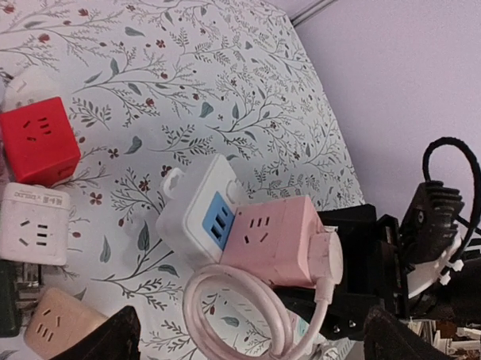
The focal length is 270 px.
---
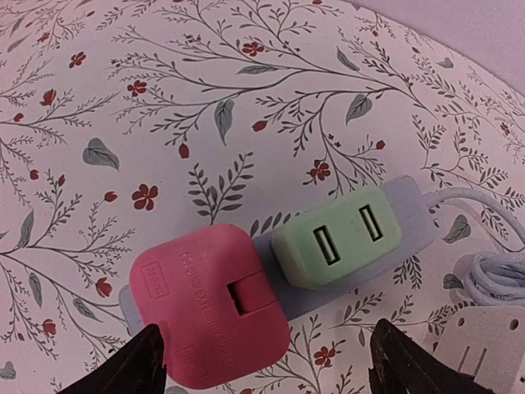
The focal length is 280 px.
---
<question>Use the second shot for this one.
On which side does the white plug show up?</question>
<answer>right</answer>
